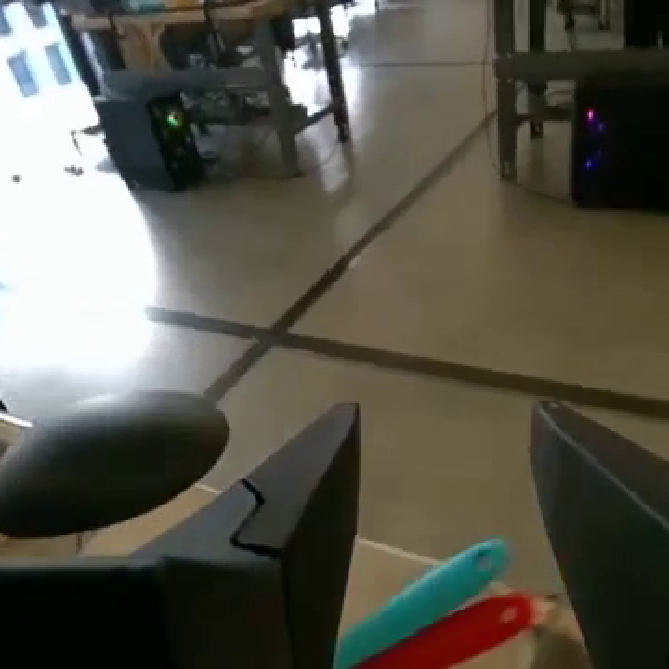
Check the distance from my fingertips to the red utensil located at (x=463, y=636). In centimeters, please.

14.7 cm

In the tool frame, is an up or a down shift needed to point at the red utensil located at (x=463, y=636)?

down

